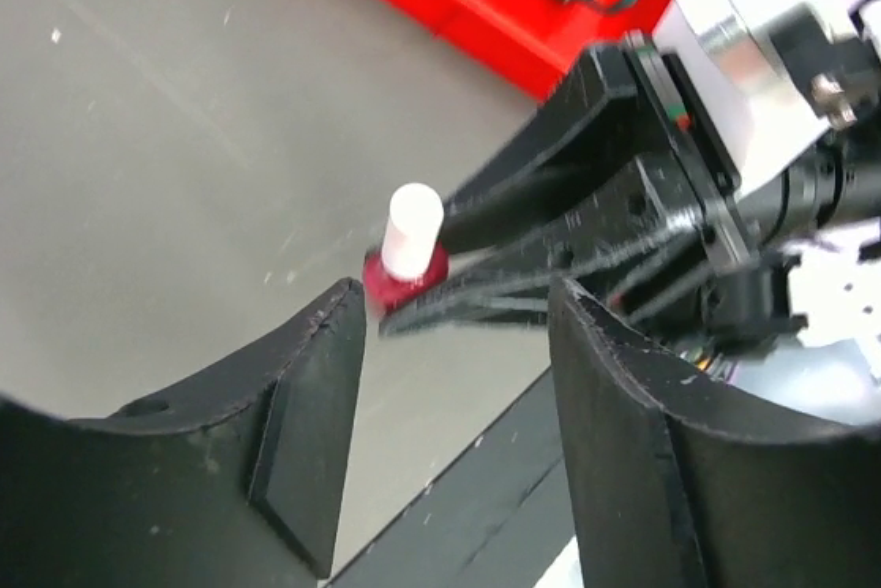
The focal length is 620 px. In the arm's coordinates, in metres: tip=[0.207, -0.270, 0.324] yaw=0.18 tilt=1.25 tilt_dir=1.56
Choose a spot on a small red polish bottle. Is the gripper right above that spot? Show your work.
Small red polish bottle: pixel (408, 264)
Going straight down, the gripper lands at: (232, 371)
Offset right in the picture ≈ 0.009 m
Offset up in the picture ≈ 0.019 m
Picture right, in the arm's axes = (cos(yaw), sin(yaw)) = (cos(0.18), sin(0.18)) = (0.984, 0.179)
Picture up, in the arm's axes = (-sin(yaw), cos(yaw)) = (-0.179, 0.984)
Move = offset right × picture right + offset up × picture up = 0.009 × (0.984, 0.179) + 0.019 × (-0.179, 0.984) = (0.005, 0.020) m
New position = tip + move = (0.207, -0.270) + (0.005, 0.020) = (0.212, -0.250) m
Length of the move = √(0.005² + 0.020²) = 0.021 m
Lined up (within 0.02 m)? 0.021 ≥ 0.02, so no
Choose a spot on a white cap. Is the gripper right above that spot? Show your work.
White cap: pixel (416, 206)
Going straight down, the gripper lands at: (232, 371)
Offset right in the picture ≈ -0.001 m
Offset up in the picture ≈ 0.028 m
Picture right, in the arm's axes = (cos(yaw), sin(yaw)) = (cos(0.18), sin(0.18)) = (0.984, 0.179)
Picture up, in the arm's axes = (-sin(yaw), cos(yaw)) = (-0.179, 0.984)
Move = offset right × picture right + offset up × picture up = -0.001 × (0.984, 0.179) + 0.028 × (-0.179, 0.984) = (-0.006, 0.027) m
New position = tip + move = (0.207, -0.270) + (-0.006, 0.027) = (0.201, -0.243) m
Length of the move = √((-0.006)² + 0.027²) = 0.028 m
Lined up (within 0.02 m)? 0.028 ≥ 0.02, so no
